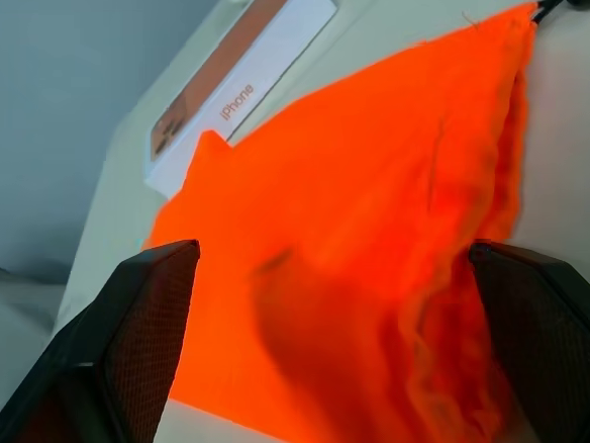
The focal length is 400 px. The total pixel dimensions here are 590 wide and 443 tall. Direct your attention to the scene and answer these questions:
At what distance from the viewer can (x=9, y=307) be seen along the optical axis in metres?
0.808

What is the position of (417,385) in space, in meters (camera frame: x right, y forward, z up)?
(0.026, 0.083, -0.035)

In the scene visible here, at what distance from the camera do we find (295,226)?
0.475 ft

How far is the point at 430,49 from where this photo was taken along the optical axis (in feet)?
0.462

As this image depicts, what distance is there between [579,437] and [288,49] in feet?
0.838

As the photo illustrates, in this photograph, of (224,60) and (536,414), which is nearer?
(536,414)

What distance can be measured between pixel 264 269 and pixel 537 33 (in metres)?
0.120

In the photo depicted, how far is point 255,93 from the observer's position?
275mm

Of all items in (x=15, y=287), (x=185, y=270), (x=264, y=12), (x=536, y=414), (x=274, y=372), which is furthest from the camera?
(x=15, y=287)

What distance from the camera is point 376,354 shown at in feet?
0.316

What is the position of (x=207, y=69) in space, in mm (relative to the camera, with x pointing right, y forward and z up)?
(-70, 319, 123)

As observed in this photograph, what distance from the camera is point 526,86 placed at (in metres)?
0.119

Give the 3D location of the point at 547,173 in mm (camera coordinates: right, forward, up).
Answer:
(65, 102, 13)

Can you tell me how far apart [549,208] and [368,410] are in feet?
0.217

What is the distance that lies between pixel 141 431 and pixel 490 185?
0.096 m

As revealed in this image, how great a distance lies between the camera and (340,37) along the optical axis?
0.770 ft

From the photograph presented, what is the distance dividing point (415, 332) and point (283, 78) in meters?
0.219

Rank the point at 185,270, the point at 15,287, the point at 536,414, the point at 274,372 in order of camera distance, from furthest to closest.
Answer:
the point at 15,287, the point at 274,372, the point at 185,270, the point at 536,414

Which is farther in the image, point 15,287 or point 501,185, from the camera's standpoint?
point 15,287

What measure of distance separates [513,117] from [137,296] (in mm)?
108

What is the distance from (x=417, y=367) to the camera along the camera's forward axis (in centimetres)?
8.5

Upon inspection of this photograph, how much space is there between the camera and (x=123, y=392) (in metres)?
0.061

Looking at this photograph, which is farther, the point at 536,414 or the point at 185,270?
the point at 185,270
